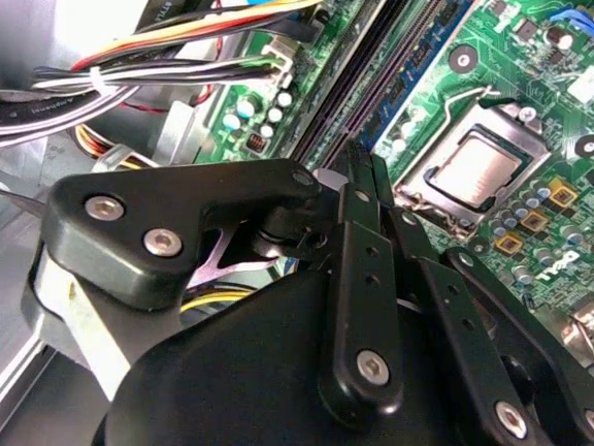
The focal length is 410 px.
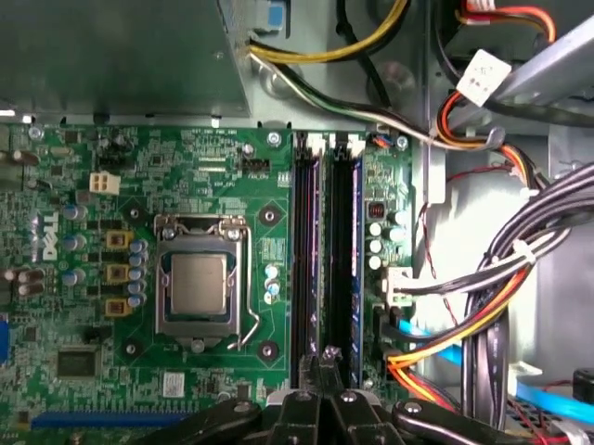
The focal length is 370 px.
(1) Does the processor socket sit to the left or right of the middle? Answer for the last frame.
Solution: left
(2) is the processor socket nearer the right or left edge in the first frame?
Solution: right
